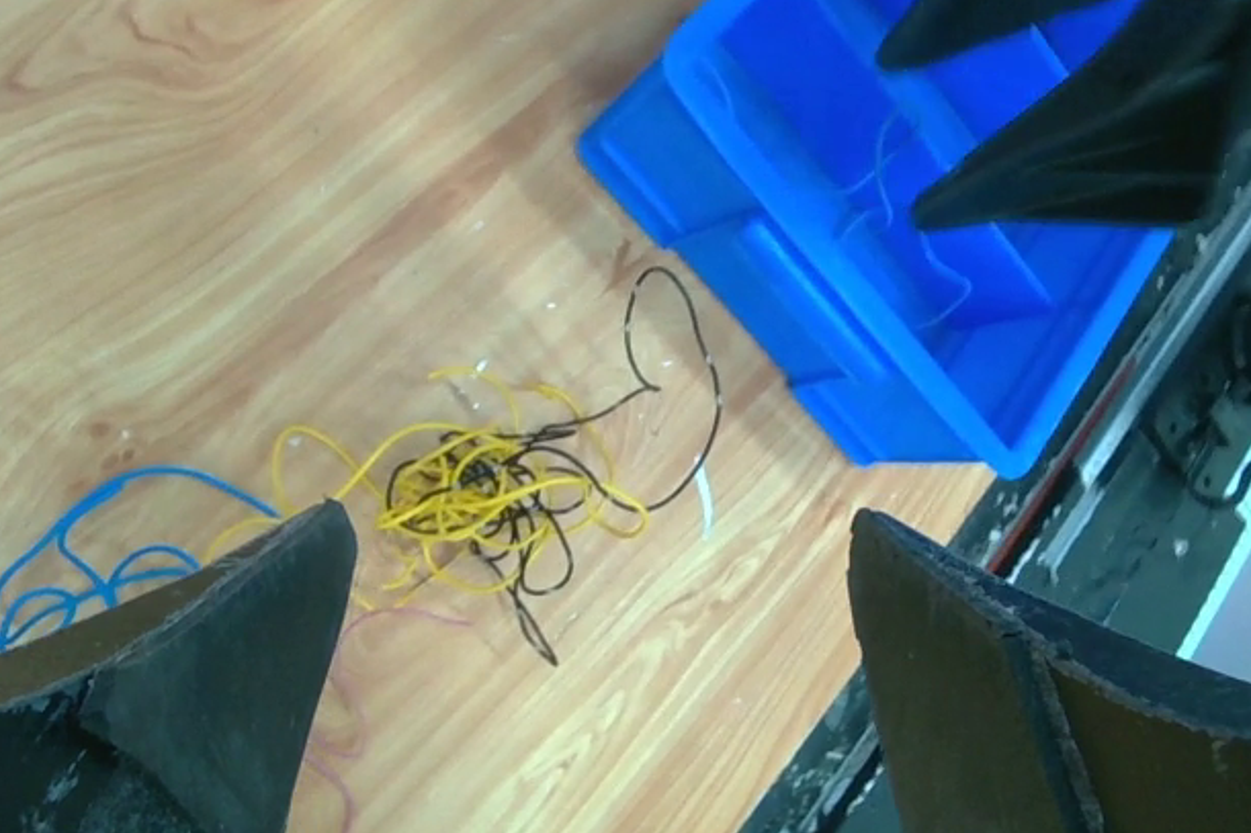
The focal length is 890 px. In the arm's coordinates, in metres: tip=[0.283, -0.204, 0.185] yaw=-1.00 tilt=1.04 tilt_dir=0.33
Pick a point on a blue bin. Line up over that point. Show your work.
Blue bin: at (1000, 328)
Spot straight below the gripper: (408, 517)
Error right in the picture ≈ 0.248 m
Error up in the picture ≈ 0.085 m
Picture right, in the arm's axes = (cos(yaw), sin(yaw)) = (cos(-1.00), sin(-1.00)) = (0.540, -0.841)
Picture up, in the arm's axes = (-sin(yaw), cos(yaw)) = (0.841, 0.540)
Move = error right * picture right + error up * picture up = 0.248 * (0.540, -0.841) + 0.085 * (0.841, 0.540) = (0.205, -0.163) m
Target = tip + move = (0.283, -0.204) + (0.205, -0.163) = (0.488, -0.367) m
Distance to move = sqrt(0.205^2 + (-0.163)^2) = 0.262 m
Already lined up (within 0.02 m)? 0.262 >= 0.02, so no
